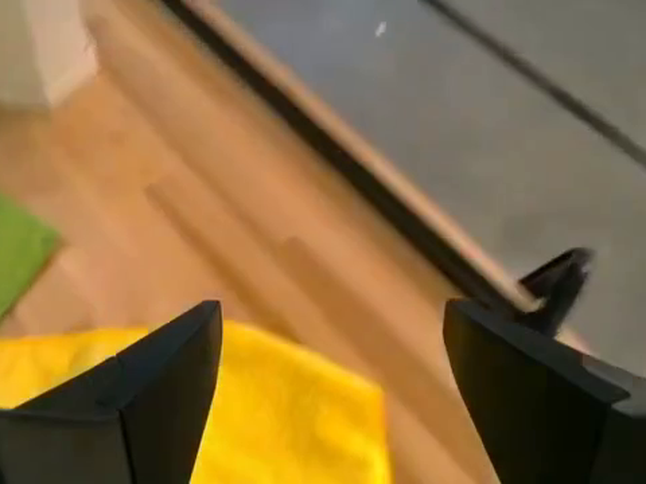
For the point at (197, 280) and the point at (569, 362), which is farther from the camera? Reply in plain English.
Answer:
Out of the point at (197, 280) and the point at (569, 362), the one further from the camera is the point at (197, 280).
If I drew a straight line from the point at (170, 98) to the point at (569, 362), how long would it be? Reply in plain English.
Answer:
Straight-line distance, the point at (170, 98) to the point at (569, 362): 41.8 cm.
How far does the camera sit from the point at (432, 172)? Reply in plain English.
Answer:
The distance between the lens and the point at (432, 172) is 144.6 cm.
